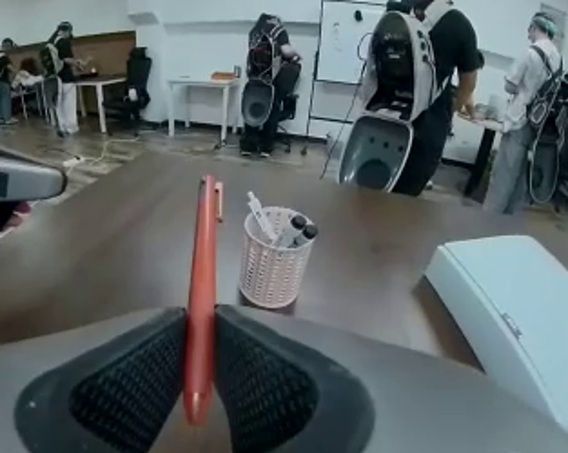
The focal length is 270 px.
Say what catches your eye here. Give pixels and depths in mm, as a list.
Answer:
- red marker [200, 290]: 124 mm
- pen holder [271, 258]: 315 mm

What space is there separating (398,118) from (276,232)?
1.067 m

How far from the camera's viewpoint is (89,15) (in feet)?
8.386

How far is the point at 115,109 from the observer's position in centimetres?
302.8

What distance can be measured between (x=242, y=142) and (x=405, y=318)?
283.0cm

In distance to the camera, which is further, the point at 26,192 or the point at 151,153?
the point at 151,153

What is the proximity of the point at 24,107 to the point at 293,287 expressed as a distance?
18.177ft

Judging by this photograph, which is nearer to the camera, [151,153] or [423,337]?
[423,337]

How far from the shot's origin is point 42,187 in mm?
155

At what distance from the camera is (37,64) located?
9.553 feet

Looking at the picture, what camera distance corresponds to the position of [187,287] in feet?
1.172

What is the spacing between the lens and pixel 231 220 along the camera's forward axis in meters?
0.507

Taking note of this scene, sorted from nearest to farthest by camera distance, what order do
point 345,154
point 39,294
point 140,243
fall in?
point 39,294, point 140,243, point 345,154

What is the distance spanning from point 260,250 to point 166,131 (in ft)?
11.822

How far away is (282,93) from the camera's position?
272.3cm

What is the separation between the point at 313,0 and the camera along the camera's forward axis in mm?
2496

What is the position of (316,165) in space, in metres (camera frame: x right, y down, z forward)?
(0.359, -0.631, 2.926)

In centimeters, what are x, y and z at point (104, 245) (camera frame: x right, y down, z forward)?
(-27.9, 4.1, 37.8)
